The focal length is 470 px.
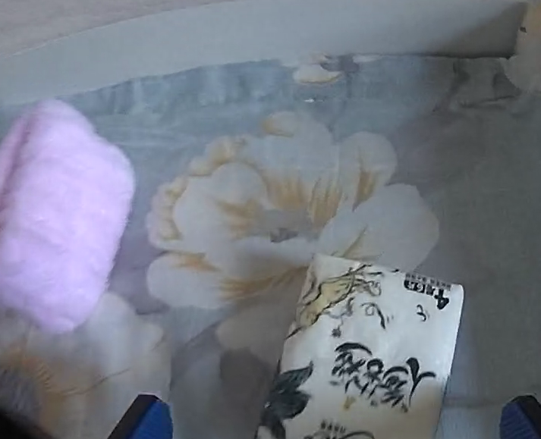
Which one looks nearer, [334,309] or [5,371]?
[334,309]

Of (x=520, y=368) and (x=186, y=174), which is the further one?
(x=186, y=174)

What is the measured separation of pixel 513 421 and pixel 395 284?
0.05 metres

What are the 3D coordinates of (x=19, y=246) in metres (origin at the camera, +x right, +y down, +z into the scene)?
(-0.080, 0.006, 0.133)

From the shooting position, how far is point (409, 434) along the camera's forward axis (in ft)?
0.35

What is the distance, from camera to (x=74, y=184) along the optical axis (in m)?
0.15

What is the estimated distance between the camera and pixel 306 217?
0.17 meters

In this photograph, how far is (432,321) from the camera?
0.12m

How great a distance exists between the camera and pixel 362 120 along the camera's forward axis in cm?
19.0

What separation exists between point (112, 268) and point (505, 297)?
143 mm

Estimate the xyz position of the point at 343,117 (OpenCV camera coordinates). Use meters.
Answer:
(0.030, -0.044, 0.192)

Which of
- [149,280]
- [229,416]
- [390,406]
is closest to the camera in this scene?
[390,406]

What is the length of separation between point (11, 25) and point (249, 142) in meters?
0.13

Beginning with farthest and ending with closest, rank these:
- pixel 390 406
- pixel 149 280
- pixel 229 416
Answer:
pixel 149 280 > pixel 229 416 > pixel 390 406

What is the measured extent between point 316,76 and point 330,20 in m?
0.03

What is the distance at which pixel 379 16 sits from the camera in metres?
0.18

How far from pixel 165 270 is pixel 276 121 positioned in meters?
0.08

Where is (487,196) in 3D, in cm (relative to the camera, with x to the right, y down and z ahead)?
(8.2, -1.0, 16.3)

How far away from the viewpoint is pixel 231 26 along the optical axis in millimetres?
192

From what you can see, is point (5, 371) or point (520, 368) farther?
point (5, 371)

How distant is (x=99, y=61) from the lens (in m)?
0.20

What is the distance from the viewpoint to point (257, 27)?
0.19 metres

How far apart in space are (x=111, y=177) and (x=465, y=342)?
0.14m
